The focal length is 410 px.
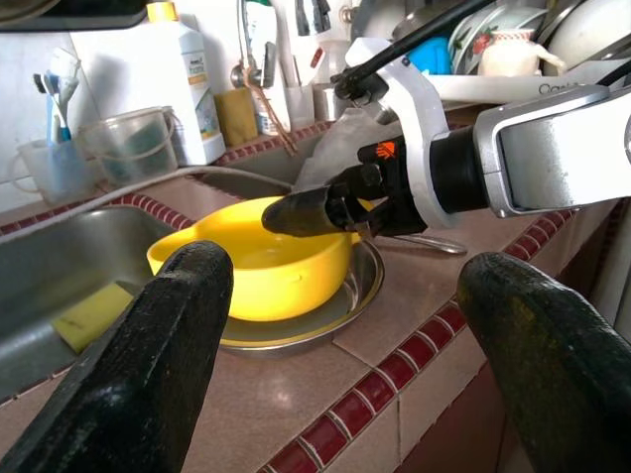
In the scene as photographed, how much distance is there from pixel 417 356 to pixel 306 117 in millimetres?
632

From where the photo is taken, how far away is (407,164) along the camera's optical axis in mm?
221

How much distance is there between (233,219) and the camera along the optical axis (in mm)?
303

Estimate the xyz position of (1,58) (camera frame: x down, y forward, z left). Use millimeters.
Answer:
(-225, 503, 395)

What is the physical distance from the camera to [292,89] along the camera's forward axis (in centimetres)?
74.3

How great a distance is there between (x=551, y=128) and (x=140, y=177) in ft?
1.66

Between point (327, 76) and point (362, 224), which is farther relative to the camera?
point (327, 76)

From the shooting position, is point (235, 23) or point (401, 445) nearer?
point (401, 445)

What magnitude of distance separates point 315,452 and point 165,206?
1.250ft

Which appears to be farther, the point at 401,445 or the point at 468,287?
the point at 401,445

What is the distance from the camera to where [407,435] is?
246mm

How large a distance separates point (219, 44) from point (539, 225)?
0.59 meters

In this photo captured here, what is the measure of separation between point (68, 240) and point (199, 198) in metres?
0.19

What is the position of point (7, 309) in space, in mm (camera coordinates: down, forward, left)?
(92, 502, 387)

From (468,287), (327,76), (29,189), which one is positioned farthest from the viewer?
(327,76)

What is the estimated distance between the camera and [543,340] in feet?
0.23

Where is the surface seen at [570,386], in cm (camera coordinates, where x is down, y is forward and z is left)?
(2.3, 6.2, -4.0)

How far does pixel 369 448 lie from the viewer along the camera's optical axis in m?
0.21

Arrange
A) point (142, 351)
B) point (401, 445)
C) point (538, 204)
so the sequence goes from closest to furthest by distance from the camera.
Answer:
point (142, 351) → point (538, 204) → point (401, 445)

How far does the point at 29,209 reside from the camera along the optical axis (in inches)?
21.28

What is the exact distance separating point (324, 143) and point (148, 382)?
715 millimetres

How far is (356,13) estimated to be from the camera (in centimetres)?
80.9

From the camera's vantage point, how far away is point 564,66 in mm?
590
